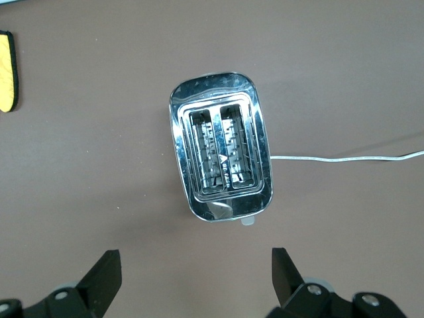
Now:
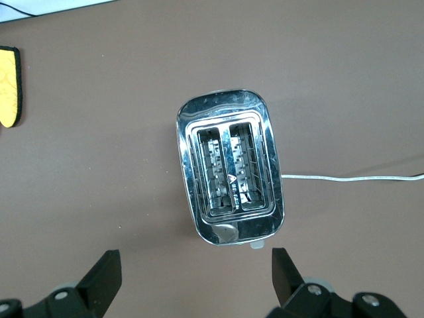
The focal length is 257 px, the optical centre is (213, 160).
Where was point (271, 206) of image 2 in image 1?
[260, 184]
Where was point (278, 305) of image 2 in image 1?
on the gripper
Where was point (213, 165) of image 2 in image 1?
[206, 146]
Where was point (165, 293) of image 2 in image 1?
[163, 268]
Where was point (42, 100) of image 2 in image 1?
[38, 85]
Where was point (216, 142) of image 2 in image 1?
[209, 124]
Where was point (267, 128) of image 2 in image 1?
[257, 110]
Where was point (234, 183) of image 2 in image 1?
[224, 163]
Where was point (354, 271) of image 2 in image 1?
[341, 246]
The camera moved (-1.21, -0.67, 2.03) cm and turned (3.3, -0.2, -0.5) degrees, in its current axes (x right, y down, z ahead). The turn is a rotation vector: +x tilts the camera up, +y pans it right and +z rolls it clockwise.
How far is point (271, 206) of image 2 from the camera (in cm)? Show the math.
In image 1: (260, 184)
Lens distortion: small
Without the rotation = (260, 184) rotated by (-3.3, 0.2, 0.5) degrees = (261, 199)
Disparity in x = 261 - 271 = -10 px
Pixels from centre = 261 - 213 = 48 px
Depth = (focal length × move right - pixels from centre × move ahead) / disparity = (257 × (-1.21) - 48 × 2.03) / (-10) = (-310.97 - 97.44) / (-10) = -408.41 / (-10) = 40.8 cm
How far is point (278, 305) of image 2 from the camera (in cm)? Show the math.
In image 1: it moves with the camera, so can't triangulate
Depth ≈ 59.6 cm
